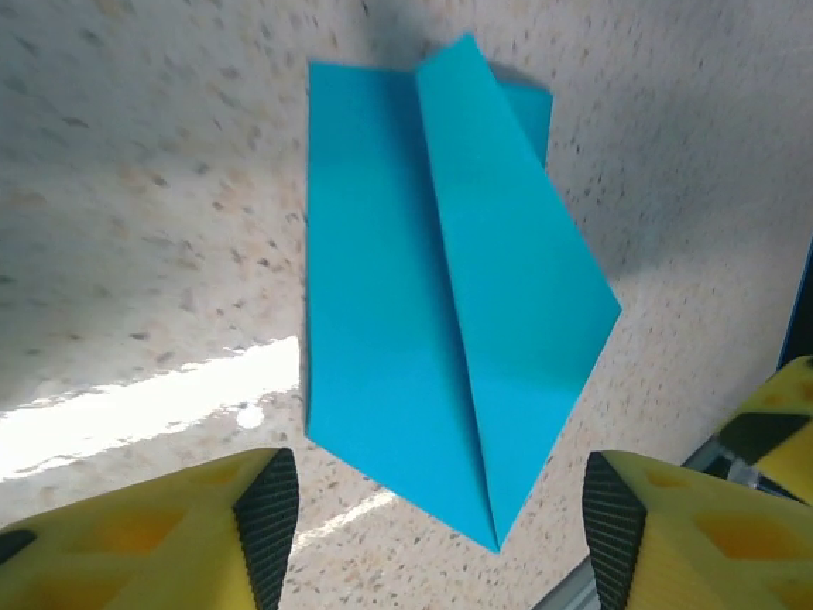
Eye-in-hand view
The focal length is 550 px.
The gap between the jaw tips and the thin teal-blue paper sheet at pixel x=465, y=309 is about 0.077 metres.
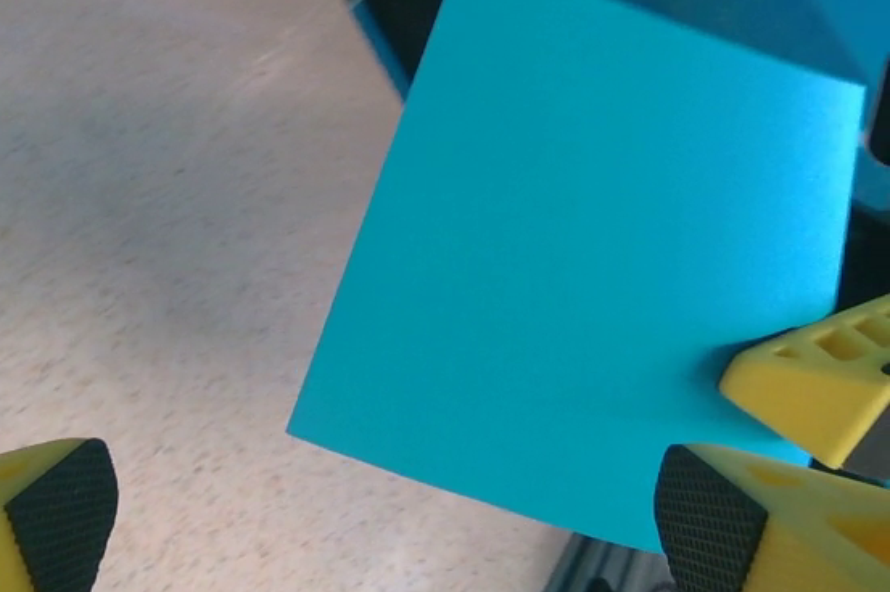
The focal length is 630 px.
The gap between the jaw tips and the blue paper at pixel x=609, y=203 is about 0.116 metres.
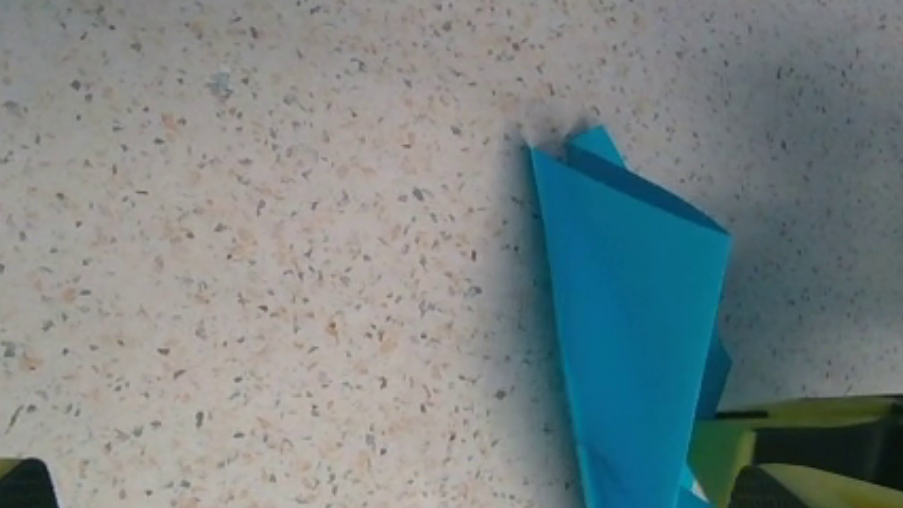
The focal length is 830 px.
The gap between the jaw tips and the teal paper at pixel x=636, y=256 is about 0.190 metres.
